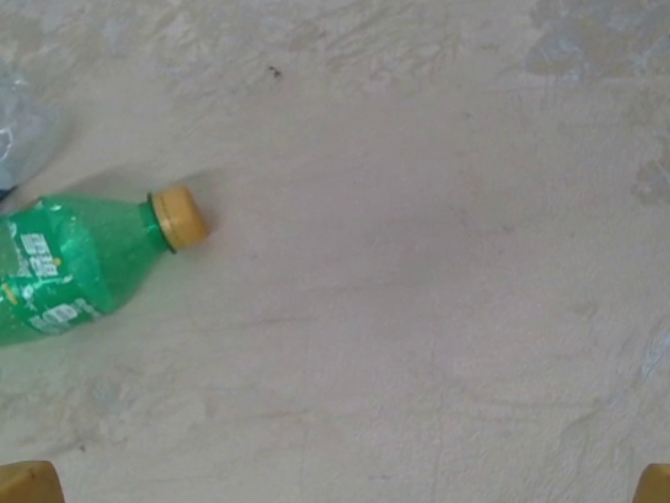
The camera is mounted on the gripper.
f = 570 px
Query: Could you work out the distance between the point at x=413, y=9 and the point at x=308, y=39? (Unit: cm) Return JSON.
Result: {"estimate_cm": 5.9}
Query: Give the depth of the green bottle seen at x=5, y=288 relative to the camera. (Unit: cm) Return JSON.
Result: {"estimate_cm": 25.2}
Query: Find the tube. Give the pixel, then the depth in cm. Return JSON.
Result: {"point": null, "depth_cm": null}
